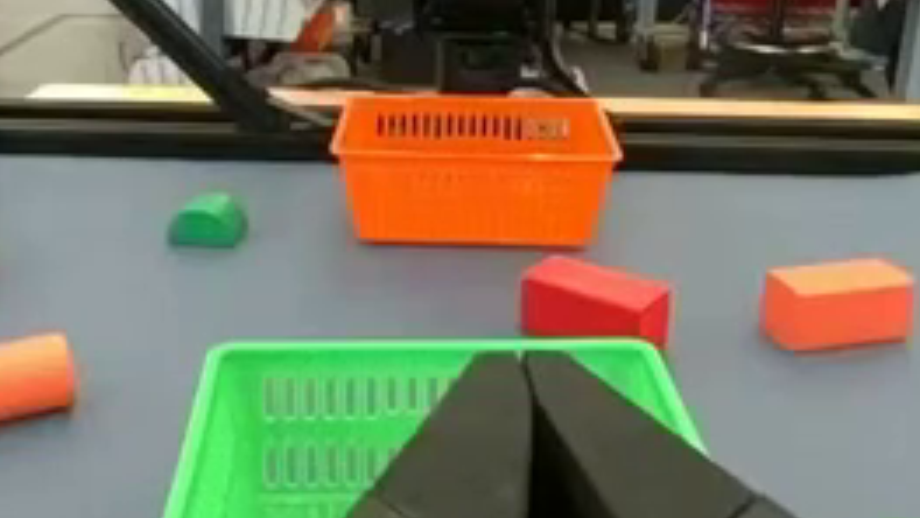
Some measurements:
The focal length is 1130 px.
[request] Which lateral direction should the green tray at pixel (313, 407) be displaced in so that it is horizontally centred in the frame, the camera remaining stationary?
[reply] Right.
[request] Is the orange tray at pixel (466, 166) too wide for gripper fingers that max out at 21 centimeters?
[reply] No.
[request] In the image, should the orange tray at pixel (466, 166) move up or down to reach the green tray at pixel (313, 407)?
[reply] Down.
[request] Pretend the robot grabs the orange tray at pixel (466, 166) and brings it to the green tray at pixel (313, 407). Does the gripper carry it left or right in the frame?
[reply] Left.
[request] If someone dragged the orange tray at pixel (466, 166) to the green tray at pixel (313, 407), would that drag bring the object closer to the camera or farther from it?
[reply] Closer.
